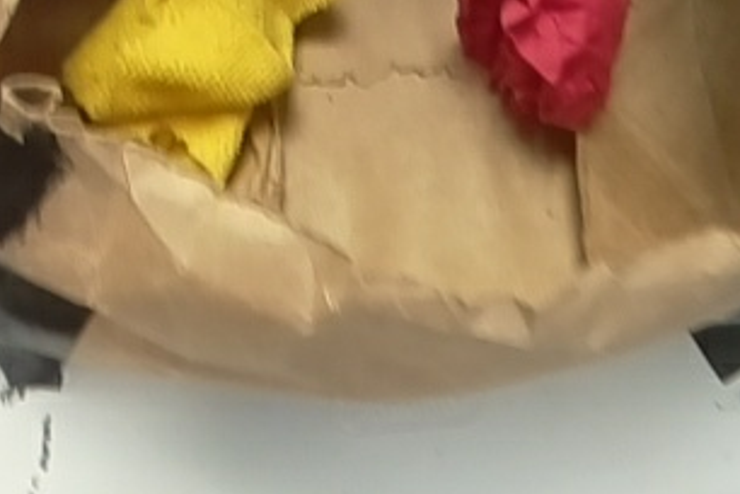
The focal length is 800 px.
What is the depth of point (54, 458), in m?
0.265
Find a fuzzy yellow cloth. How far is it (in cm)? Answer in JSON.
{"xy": [199, 6], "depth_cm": 24.1}
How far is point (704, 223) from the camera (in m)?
0.267
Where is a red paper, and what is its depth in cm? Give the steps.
Pixel: (542, 30)
Edge pixels: (460, 38), (622, 38)
Apparent size = 622 - 460 = 162 px
Physical size ≈ 5.2 cm
Distance from the camera = focal length × physical size / apparent size = 800 × 5.2 / 162 = 25.7 cm
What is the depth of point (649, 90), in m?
0.276
